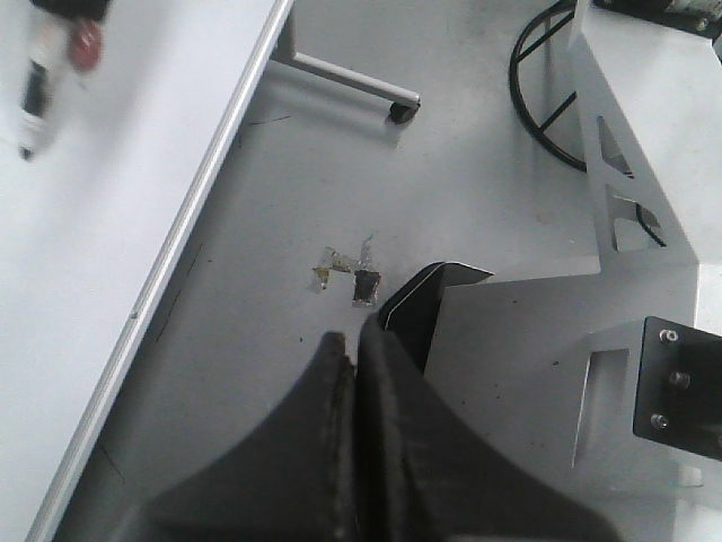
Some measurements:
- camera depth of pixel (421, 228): 117.2 centimeters
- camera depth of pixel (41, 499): 35.0 centimeters
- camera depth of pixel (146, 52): 37.3 centimeters
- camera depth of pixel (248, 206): 114.2 centimeters
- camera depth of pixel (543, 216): 121.4 centimeters
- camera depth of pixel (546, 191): 123.3 centimeters
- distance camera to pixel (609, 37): 41.9 centimeters
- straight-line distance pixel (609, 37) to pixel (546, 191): 84.5 centimeters
